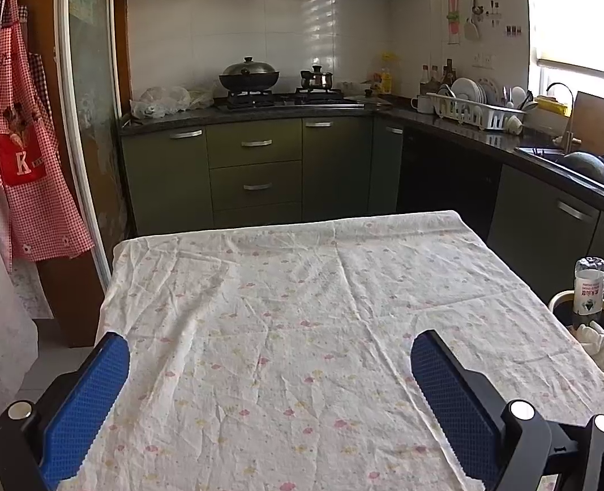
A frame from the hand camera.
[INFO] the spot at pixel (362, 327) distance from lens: 0.395 meters
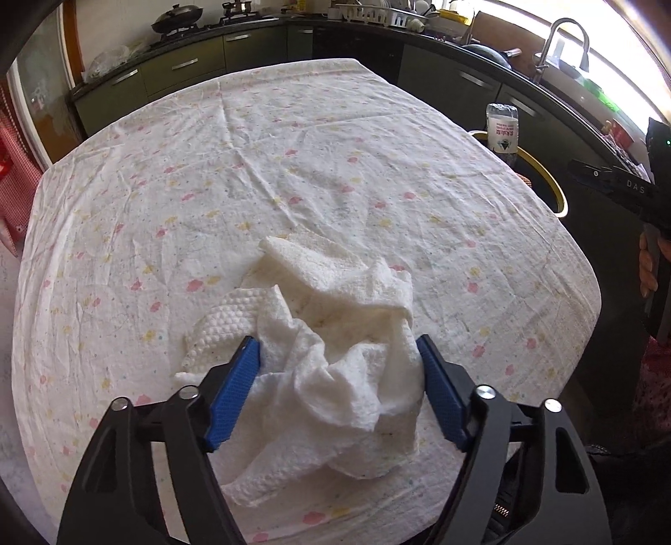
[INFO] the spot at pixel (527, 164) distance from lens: 0.385 meters
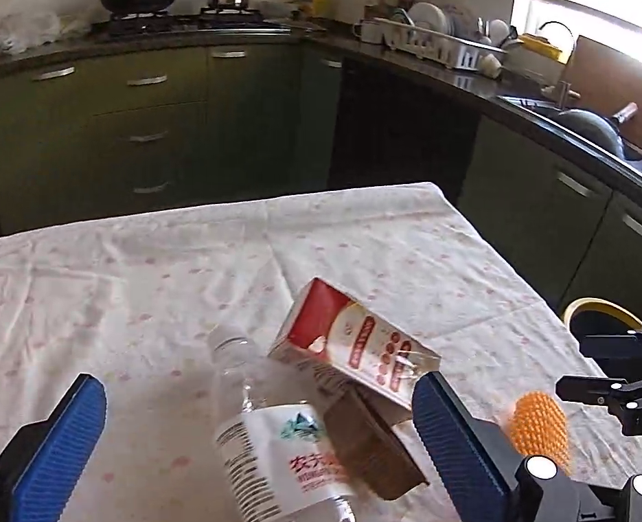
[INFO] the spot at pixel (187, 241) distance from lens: 0.416 meters
